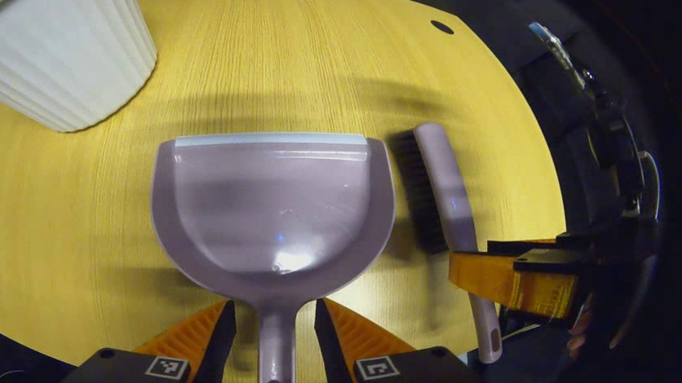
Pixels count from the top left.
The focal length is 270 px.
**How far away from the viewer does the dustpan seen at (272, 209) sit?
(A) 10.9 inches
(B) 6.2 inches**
(B) 6.2 inches

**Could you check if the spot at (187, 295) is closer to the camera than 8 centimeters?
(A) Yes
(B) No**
(B) No

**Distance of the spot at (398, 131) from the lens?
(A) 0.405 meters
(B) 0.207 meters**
(B) 0.207 meters

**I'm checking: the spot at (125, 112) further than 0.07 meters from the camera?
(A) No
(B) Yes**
(B) Yes

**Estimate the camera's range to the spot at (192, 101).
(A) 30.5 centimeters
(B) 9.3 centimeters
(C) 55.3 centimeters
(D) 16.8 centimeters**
(D) 16.8 centimeters

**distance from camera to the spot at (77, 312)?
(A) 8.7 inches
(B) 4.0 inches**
(B) 4.0 inches

